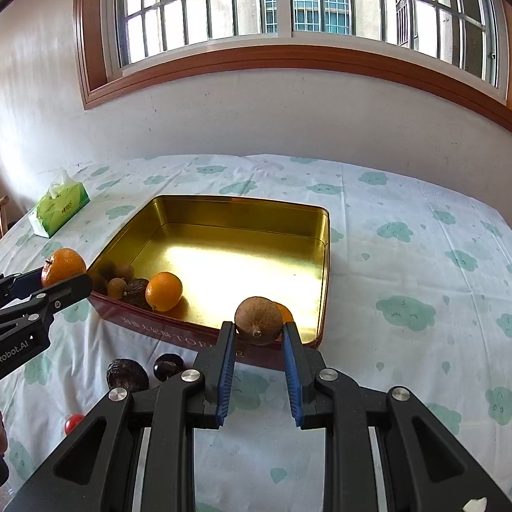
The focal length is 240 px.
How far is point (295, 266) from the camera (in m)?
0.27
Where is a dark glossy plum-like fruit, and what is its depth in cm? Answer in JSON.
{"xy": [167, 365], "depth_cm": 17.3}
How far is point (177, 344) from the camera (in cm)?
20.2
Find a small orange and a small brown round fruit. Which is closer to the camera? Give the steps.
Small orange: at (163, 291), depth ≈ 21.6 cm
Small brown round fruit: at (258, 320), depth ≈ 11.3 cm
Comparison: 11.3 < 21.6
Answer: small brown round fruit
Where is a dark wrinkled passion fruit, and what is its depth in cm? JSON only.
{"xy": [126, 372], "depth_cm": 16.0}
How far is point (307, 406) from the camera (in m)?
0.07
